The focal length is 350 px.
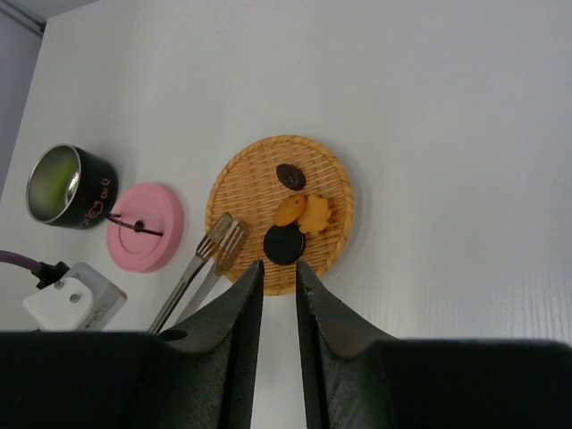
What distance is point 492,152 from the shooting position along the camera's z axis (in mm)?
323

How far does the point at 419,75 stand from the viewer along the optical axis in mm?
369

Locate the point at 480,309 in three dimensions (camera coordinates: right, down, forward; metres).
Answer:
(0.169, 0.080, 0.301)

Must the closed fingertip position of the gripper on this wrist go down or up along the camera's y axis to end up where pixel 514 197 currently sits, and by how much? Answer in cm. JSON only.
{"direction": "up", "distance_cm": 3.8}

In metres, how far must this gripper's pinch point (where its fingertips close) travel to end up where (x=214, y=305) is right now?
0.056

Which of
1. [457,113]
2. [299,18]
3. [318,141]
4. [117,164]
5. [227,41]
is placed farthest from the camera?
[117,164]

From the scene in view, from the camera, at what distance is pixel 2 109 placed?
72.7 centimetres

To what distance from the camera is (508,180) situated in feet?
1.026

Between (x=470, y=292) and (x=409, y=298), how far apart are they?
0.052 metres

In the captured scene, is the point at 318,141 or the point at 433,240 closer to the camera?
the point at 433,240

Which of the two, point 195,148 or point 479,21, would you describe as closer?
point 479,21

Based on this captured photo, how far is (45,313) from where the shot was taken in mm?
226

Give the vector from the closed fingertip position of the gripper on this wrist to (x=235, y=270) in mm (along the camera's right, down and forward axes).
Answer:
(-53, 39, 243)

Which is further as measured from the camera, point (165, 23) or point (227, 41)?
point (165, 23)

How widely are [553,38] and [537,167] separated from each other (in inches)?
4.95

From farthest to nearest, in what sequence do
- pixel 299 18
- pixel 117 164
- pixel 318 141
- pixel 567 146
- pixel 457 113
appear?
pixel 117 164 > pixel 299 18 > pixel 318 141 > pixel 457 113 > pixel 567 146

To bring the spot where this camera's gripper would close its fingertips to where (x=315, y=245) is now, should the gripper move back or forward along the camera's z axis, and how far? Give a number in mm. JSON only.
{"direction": "forward", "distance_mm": 214}

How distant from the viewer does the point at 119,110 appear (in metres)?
0.569

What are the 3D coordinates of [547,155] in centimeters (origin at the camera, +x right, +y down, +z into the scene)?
(23.0, -5.5, 30.4)

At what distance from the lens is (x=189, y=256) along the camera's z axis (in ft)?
1.464

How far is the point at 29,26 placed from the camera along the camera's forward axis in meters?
0.766

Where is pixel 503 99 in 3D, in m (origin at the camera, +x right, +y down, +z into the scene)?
(0.207, -0.112, 0.329)

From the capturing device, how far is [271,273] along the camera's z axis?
1.234ft

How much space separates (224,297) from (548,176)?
0.322m

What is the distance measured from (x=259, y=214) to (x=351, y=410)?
0.358 m

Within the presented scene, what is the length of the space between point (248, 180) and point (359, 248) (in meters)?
0.154

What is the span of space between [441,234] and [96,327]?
0.972 feet
